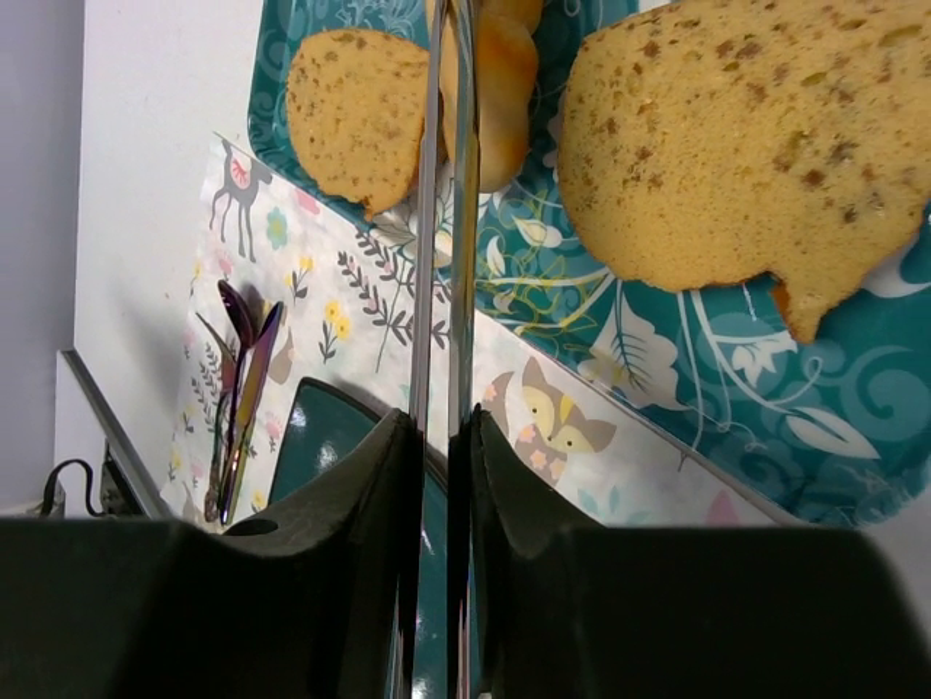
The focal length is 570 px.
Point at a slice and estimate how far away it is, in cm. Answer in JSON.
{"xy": [357, 80], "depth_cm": 25.3}
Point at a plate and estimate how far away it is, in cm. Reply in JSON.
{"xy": [822, 423], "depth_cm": 17.7}
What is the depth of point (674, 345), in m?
0.205
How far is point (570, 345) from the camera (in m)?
0.226
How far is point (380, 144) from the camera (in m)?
0.248
